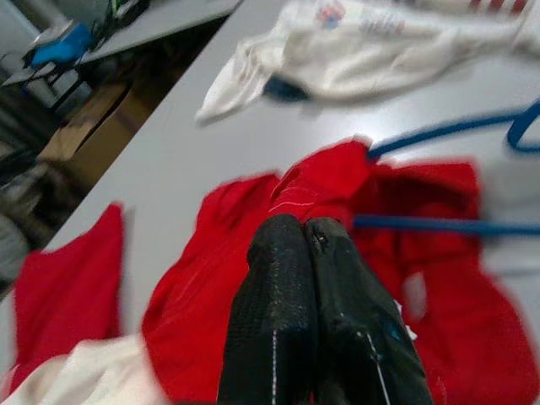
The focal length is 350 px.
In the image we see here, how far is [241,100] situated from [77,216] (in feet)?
1.05

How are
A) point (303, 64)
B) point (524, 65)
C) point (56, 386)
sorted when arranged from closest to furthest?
point (56, 386) → point (524, 65) → point (303, 64)

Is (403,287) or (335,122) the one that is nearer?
(403,287)

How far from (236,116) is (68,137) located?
973 mm

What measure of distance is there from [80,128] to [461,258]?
1.34 metres

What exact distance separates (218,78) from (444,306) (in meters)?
0.52

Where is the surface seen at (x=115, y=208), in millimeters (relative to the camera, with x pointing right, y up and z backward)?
(-215, -9, -470)

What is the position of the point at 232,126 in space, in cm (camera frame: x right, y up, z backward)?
(-6.0, 11.1, -50.9)

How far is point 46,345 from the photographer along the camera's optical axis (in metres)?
0.35

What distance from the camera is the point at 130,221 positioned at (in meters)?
0.47

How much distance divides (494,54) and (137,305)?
18.35 inches

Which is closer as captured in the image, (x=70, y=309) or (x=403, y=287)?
(x=403, y=287)

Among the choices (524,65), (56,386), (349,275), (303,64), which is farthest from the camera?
(303,64)

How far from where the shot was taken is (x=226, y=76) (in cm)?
59.5

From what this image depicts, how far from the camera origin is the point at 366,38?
43.0cm

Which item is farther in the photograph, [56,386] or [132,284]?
[132,284]

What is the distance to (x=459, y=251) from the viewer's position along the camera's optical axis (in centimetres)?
23.5

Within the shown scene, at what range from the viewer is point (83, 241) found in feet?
1.47

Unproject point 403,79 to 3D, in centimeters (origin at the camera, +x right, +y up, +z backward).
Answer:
(14.9, 14.0, -39.3)

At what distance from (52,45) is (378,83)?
1251mm

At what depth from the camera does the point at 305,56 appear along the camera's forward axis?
455 mm

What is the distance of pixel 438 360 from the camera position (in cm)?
19.8

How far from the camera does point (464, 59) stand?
1.233ft
